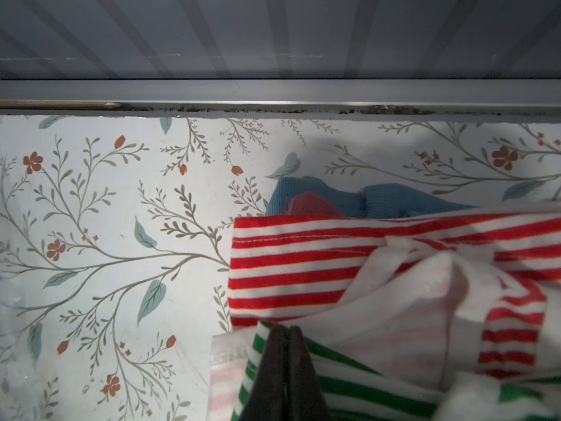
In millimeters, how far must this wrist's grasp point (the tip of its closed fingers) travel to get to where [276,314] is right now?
13

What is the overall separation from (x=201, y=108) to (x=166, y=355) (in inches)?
6.82

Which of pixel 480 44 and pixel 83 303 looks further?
pixel 83 303

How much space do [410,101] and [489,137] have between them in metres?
0.059

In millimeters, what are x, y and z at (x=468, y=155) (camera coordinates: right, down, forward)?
(132, -36, 159)

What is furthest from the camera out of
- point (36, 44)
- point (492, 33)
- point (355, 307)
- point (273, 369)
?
point (36, 44)

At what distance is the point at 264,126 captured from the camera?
18.0 centimetres

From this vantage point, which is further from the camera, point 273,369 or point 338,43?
point 338,43

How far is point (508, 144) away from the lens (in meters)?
0.157

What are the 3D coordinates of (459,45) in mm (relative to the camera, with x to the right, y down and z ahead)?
(118, -101, 148)

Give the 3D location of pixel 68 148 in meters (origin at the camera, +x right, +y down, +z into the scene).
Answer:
(-0.174, -0.048, 0.200)

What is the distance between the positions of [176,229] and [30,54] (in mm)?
188

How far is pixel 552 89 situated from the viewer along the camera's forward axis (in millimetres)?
165

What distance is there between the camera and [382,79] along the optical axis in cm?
18.3

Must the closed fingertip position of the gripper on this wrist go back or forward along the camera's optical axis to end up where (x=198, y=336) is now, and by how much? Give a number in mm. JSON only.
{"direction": "forward", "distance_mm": 71}

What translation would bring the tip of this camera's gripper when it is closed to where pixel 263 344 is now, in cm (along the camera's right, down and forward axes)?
(-1.1, 0.2, 0.2)

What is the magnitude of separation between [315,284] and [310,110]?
12.8 centimetres

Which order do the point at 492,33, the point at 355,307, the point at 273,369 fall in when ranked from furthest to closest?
the point at 492,33, the point at 355,307, the point at 273,369

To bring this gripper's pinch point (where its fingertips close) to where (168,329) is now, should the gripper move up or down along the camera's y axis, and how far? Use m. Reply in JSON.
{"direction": "down", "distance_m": 0.029}

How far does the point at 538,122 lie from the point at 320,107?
15.5 centimetres

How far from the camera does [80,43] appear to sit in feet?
0.600

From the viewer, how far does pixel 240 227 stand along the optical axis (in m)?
0.111

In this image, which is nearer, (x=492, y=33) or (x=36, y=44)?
(x=492, y=33)

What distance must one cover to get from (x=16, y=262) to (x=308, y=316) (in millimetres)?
237

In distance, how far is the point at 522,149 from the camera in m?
0.155

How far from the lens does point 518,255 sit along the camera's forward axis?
9.4 centimetres

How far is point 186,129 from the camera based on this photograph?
188 millimetres
